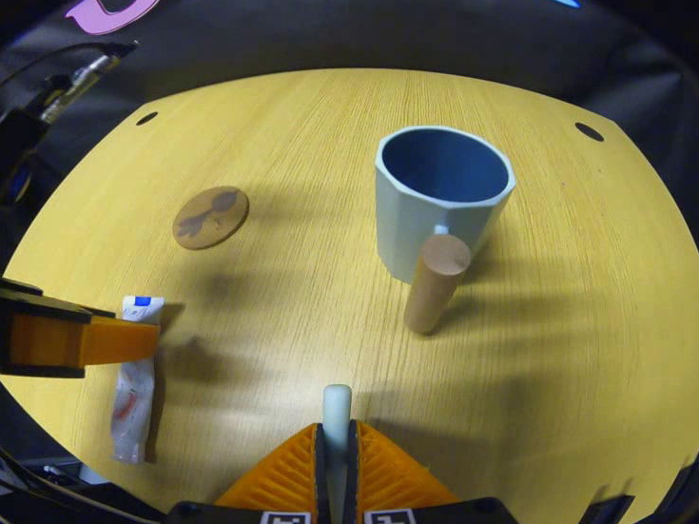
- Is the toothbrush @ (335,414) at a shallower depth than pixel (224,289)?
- yes
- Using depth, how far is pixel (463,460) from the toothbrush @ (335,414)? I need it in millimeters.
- 106 millimeters
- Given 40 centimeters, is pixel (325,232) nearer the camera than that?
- yes
